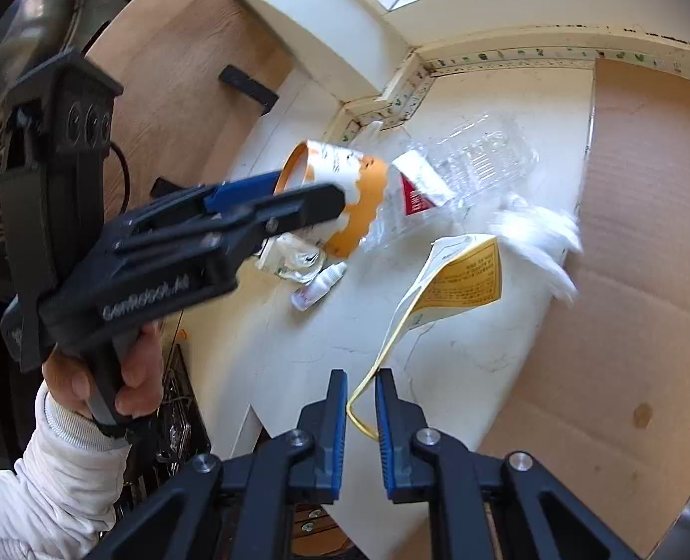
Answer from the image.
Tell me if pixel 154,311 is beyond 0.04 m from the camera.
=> Yes
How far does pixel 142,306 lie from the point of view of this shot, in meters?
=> 0.082 m
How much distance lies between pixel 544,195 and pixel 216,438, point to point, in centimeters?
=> 58.0 cm
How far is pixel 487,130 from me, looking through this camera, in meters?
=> 0.255 m
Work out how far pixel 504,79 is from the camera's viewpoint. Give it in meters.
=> 0.256 m
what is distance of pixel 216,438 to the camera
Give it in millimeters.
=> 453 mm
